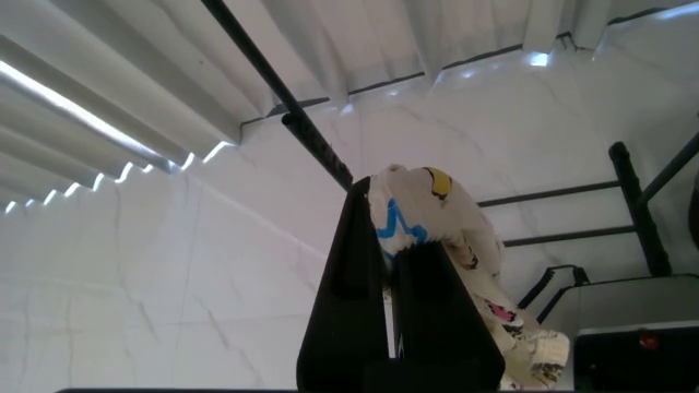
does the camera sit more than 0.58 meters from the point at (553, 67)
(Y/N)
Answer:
Y
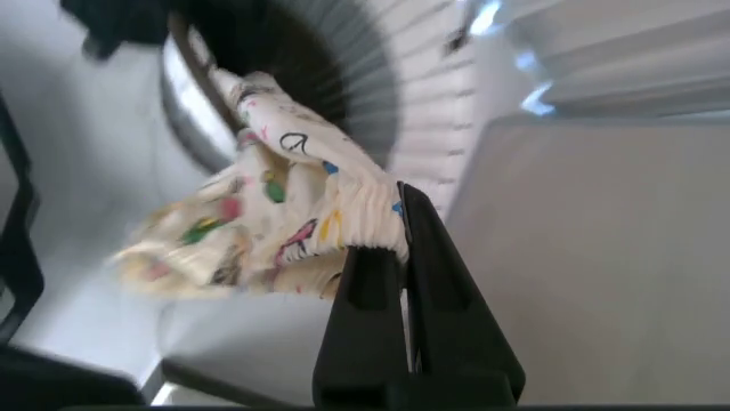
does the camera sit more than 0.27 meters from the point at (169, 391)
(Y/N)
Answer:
Y
